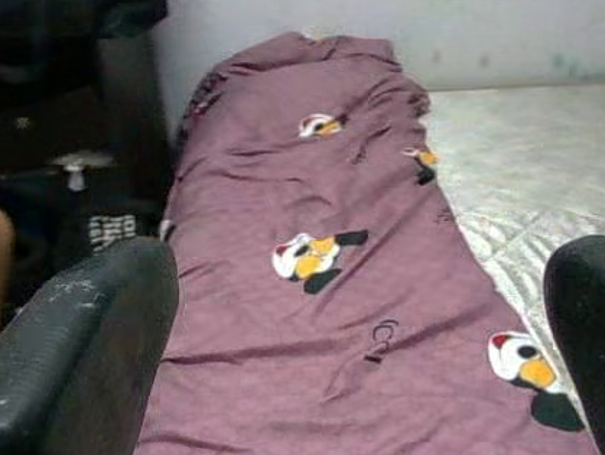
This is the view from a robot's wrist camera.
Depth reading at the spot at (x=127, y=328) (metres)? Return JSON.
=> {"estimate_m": 0.079}
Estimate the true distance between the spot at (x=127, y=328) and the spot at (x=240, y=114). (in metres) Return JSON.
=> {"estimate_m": 1.069}
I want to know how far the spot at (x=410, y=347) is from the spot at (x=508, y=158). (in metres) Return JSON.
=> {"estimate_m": 0.557}
